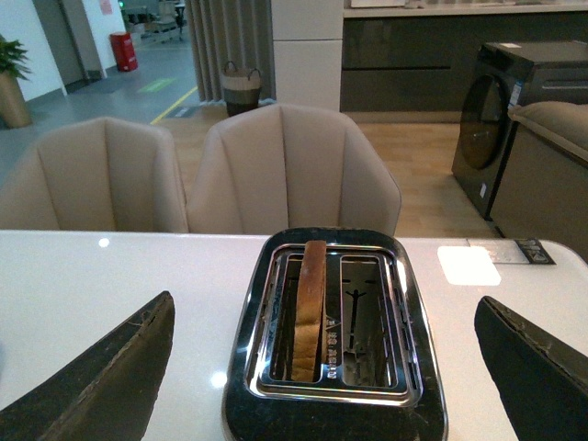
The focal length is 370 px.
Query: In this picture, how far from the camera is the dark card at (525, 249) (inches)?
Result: 26.9 in
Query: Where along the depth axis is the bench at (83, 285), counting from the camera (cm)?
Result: 63.5 cm
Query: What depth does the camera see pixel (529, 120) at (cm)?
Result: 167.8 cm
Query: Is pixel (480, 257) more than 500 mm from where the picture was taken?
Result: yes
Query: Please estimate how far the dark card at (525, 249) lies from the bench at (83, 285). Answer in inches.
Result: 31.9 in
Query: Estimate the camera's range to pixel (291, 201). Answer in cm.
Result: 93.7 cm
